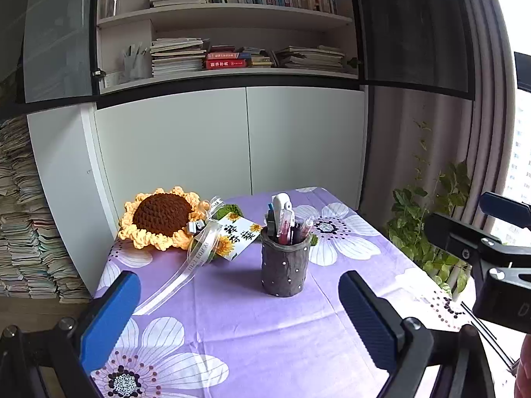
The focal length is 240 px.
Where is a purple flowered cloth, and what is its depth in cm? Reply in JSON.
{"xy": [229, 365], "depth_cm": 23.9}
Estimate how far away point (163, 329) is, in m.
0.285
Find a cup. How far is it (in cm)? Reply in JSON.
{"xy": [285, 263], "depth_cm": 30.7}
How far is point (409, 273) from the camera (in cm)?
33.8
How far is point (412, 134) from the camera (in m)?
0.704
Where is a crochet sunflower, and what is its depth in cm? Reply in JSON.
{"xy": [156, 218], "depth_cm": 44.7}
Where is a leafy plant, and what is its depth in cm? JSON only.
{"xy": [414, 204], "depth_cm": 60.1}
